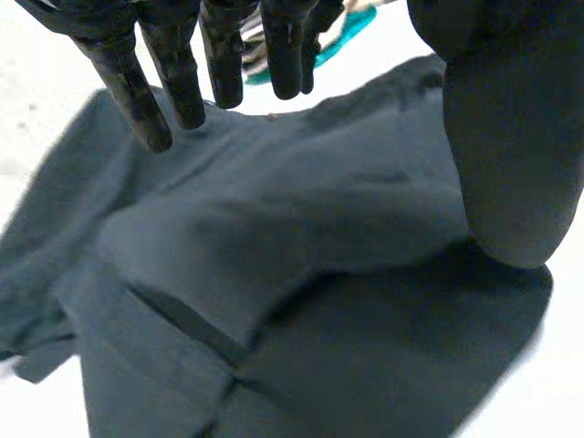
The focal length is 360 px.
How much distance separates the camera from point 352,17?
0.628m

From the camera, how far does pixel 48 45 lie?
0.680 m

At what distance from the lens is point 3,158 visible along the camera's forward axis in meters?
0.643

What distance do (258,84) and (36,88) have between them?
16.53 inches

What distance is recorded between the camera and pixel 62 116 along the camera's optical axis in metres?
0.705

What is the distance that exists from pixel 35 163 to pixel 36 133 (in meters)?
0.057

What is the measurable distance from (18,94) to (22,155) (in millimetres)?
111

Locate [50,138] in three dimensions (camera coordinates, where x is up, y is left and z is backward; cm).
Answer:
(16.4, 47.4, -69.4)

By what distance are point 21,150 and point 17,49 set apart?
0.180 m

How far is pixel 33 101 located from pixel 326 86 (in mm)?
564

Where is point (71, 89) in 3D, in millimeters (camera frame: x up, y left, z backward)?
(266, 445, -713)

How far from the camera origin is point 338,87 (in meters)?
0.474

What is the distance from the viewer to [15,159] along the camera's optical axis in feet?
2.151

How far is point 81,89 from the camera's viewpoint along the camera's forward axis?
0.725 m

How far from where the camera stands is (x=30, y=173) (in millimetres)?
674

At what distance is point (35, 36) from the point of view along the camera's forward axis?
26.11 inches

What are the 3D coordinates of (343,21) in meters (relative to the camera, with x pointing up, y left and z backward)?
(0.339, -0.085, -0.600)
